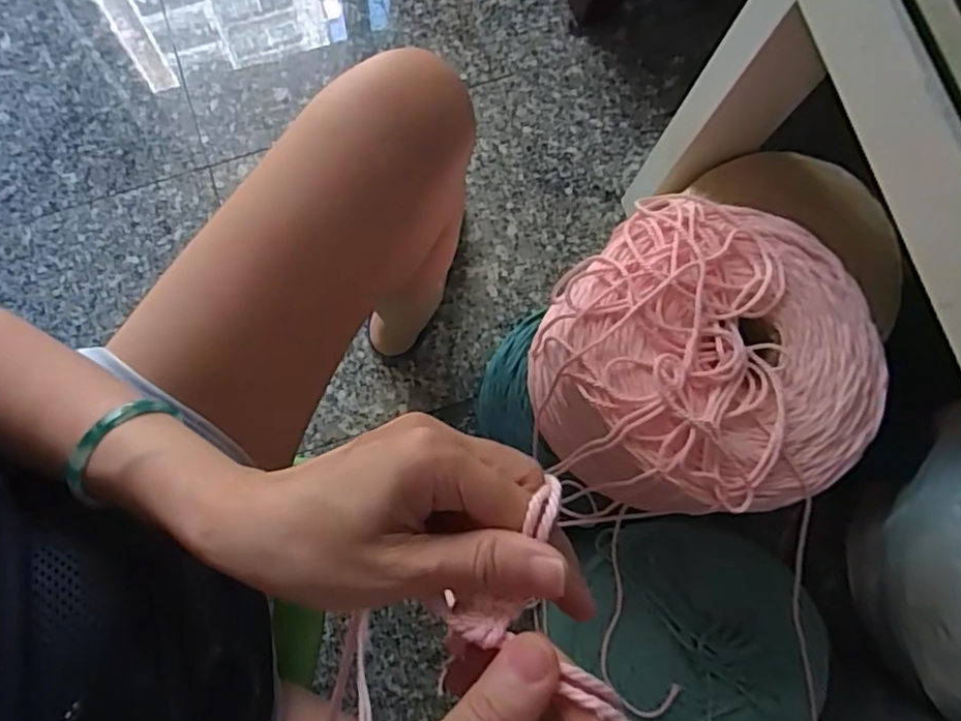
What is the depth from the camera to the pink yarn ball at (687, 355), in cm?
49.6
